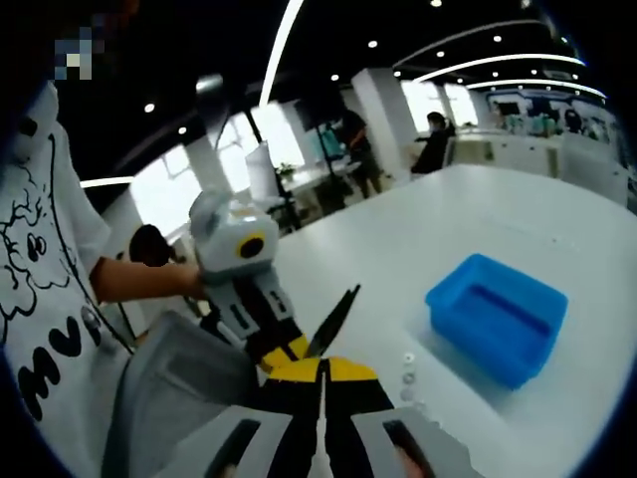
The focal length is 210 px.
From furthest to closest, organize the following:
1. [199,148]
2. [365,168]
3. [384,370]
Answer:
[199,148]
[365,168]
[384,370]

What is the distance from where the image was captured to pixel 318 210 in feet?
9.36

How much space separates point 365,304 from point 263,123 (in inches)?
173.63

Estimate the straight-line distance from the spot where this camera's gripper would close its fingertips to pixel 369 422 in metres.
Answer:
0.08

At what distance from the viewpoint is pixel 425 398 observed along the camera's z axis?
167 millimetres

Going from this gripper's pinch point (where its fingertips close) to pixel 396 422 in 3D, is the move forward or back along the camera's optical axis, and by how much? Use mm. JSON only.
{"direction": "back", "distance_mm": 77}

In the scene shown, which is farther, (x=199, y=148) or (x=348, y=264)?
(x=199, y=148)

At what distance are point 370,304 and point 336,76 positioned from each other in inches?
182.00

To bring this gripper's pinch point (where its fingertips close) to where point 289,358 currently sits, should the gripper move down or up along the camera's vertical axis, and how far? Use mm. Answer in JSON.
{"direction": "down", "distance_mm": 32}

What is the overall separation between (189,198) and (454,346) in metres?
4.62

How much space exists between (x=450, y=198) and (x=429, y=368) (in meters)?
0.56

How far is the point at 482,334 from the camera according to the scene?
156mm

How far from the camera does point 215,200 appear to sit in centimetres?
15.9

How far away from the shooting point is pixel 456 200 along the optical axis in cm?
54.3

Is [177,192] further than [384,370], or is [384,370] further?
[177,192]

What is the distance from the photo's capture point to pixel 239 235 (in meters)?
0.17

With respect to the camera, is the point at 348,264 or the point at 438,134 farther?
the point at 438,134

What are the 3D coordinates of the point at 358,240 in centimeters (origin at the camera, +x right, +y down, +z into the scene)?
(9.6, -3.4, 53.5)

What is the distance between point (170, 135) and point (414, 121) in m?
4.92

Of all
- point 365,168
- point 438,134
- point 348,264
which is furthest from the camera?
point 365,168

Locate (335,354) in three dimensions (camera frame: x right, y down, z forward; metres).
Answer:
(0.020, 0.139, 0.269)

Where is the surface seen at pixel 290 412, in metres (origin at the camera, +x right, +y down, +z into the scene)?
(-0.011, 0.054, 0.056)

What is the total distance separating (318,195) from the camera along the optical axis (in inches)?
108.74

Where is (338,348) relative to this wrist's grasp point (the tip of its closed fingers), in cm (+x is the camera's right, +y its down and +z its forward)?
(2.1, 7.1, 15.1)

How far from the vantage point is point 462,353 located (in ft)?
0.63

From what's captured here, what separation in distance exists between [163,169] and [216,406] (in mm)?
4733

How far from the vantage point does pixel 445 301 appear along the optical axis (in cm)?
24.7
